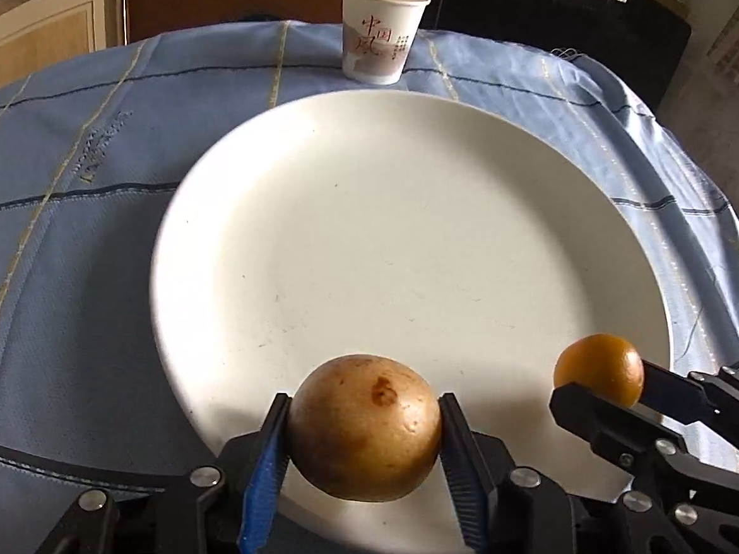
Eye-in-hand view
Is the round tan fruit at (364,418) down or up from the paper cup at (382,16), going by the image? down
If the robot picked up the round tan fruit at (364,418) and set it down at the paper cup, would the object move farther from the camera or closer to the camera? farther
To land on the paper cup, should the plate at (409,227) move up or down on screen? up
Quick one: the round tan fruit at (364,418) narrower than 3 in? yes
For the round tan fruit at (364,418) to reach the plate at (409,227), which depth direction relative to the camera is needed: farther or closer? farther
